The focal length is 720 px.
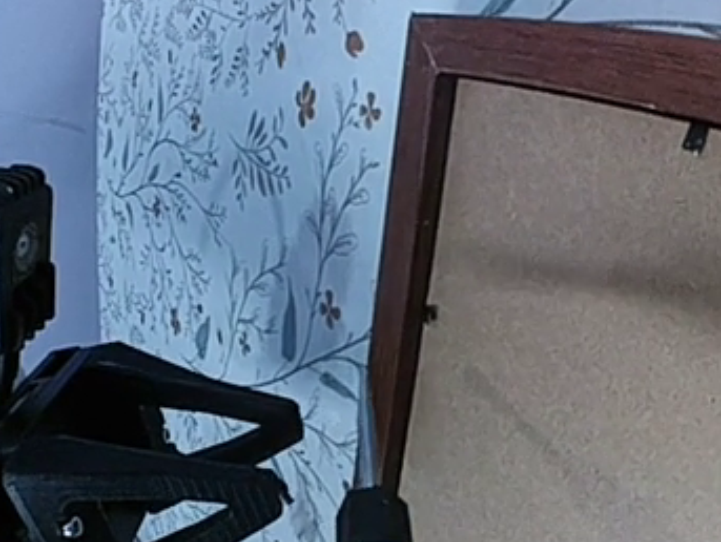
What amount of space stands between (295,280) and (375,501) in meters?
0.176

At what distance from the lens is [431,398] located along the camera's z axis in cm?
20.2

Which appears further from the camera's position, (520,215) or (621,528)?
(520,215)

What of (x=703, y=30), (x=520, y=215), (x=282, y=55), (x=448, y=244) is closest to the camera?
(x=703, y=30)

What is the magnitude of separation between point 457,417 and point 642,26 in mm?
112

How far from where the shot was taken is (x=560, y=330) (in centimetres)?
15.9

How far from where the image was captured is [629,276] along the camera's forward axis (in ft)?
0.465

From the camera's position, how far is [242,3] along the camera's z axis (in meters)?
0.315

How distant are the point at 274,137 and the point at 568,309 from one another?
0.175 metres

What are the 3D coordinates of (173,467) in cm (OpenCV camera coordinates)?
(-5.3, 5.5, 19.3)

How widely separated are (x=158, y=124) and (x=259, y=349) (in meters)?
0.191

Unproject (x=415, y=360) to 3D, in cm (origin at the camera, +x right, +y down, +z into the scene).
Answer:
(1.6, 2.6, 20.5)

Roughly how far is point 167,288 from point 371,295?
23.7 centimetres

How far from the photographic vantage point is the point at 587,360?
0.500ft

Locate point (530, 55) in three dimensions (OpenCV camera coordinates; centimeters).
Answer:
(3.7, -4.8, 15.1)

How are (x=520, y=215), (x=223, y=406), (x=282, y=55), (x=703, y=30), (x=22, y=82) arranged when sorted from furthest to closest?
(x=22, y=82) > (x=282, y=55) > (x=223, y=406) > (x=520, y=215) > (x=703, y=30)

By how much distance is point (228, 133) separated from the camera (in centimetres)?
34.0

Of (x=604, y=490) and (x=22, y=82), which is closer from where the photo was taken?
(x=604, y=490)

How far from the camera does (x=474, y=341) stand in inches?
7.27

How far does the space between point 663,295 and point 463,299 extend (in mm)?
63

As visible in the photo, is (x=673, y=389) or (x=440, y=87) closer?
(x=673, y=389)

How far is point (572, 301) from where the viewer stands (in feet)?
0.509

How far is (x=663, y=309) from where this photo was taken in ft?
0.442
